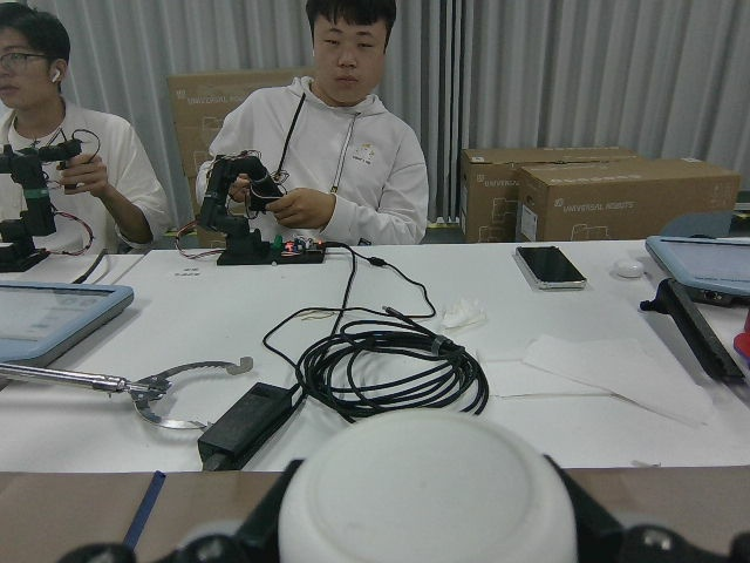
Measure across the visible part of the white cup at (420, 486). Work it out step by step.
Real size ≈ 5.9 cm
Opposite edges: (290, 486), (564, 486)
Size in pixels = 564 - 290 = 274 px
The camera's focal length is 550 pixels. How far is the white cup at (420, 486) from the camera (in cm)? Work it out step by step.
Depth = focal length * real size / size in pixels = 550 * 5.9 / 274 = 11.8 cm
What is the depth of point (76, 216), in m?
1.312
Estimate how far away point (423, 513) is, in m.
0.107
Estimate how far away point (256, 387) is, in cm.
60.9
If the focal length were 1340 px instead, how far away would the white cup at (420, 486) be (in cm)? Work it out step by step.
Depth = focal length * real size / size in pixels = 1340 * 5.9 / 274 = 28.9 cm
